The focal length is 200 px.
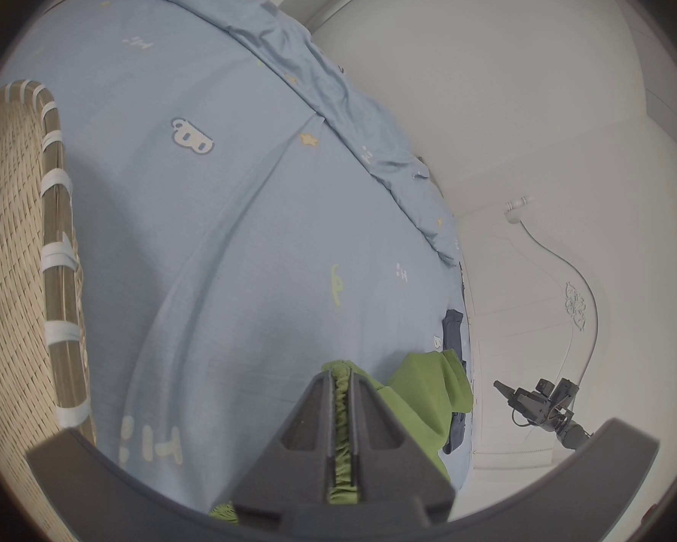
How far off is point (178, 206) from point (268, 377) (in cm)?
15.6

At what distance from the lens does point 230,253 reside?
0.499 feet

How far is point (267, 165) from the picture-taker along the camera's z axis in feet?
0.673

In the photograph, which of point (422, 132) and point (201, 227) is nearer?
point (201, 227)

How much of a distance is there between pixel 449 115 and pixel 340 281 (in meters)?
1.506

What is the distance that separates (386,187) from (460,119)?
1.218m

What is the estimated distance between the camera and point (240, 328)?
14.2cm

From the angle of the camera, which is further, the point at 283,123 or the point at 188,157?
the point at 283,123

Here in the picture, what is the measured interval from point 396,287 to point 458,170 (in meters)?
1.561

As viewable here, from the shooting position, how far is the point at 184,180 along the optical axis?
13.2 centimetres

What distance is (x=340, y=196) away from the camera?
0.306 m

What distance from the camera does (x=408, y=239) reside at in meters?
0.497

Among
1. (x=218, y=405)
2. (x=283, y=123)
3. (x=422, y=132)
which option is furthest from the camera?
(x=422, y=132)

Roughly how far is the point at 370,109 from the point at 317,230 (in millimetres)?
451

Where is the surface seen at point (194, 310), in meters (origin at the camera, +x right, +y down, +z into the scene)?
(-0.100, 0.027, 0.118)

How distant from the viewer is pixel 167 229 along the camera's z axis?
11.6 centimetres

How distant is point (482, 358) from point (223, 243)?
1080 mm

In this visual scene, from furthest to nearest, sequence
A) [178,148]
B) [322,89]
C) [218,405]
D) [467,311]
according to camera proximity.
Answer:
[467,311]
[322,89]
[178,148]
[218,405]

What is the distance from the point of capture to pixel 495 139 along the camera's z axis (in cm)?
105.0

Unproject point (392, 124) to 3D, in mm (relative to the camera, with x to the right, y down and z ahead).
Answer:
(175, -477, 539)

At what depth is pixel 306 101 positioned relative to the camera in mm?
318

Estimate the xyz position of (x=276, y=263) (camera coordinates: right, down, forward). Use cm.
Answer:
(-6.0, -0.8, 18.5)

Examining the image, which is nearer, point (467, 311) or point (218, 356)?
point (218, 356)
